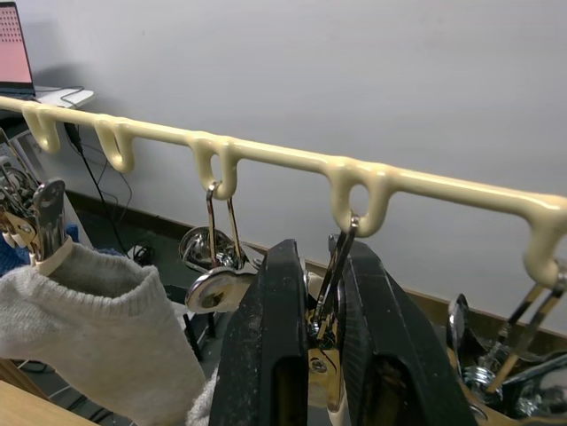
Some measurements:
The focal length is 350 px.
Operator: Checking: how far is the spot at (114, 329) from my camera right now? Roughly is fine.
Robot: 18 centimeters.
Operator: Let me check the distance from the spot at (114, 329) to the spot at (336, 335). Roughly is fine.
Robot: 14 centimeters.
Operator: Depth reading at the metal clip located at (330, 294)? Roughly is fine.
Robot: 8 centimeters.
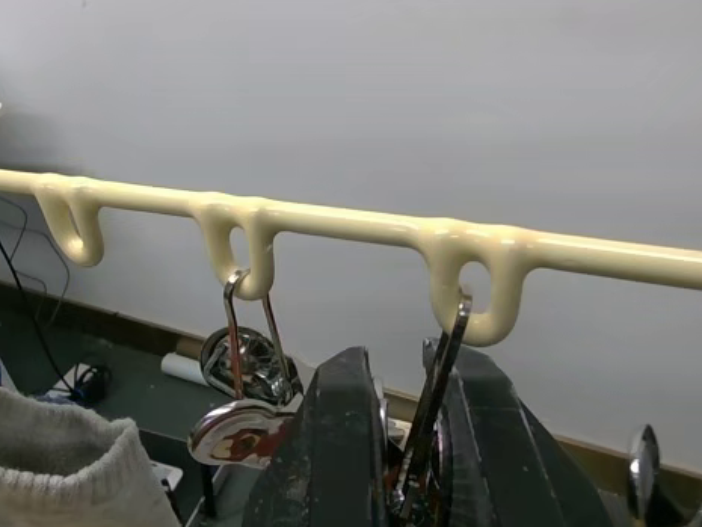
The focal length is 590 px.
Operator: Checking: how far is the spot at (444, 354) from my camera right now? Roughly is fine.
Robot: 8 centimeters.
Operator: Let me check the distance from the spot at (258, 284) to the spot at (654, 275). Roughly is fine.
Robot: 7 centimeters.
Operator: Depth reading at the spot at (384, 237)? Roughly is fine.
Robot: 10 centimeters.
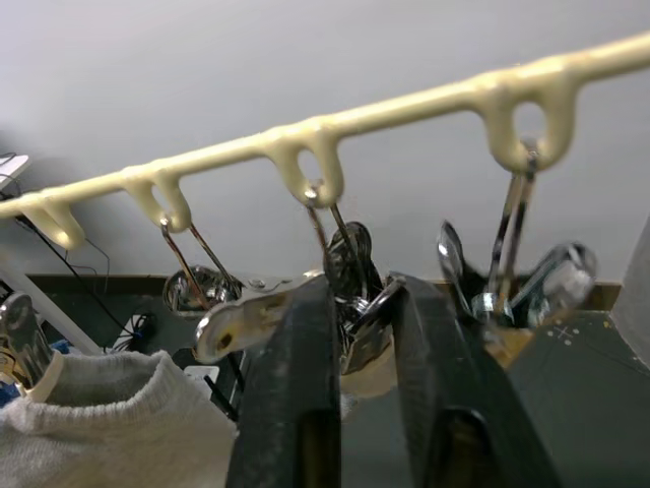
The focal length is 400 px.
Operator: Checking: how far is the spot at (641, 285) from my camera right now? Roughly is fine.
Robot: 88 centimeters.
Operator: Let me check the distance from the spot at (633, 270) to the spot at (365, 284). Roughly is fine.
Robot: 107 centimeters.
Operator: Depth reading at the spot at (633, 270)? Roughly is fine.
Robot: 91 centimeters.
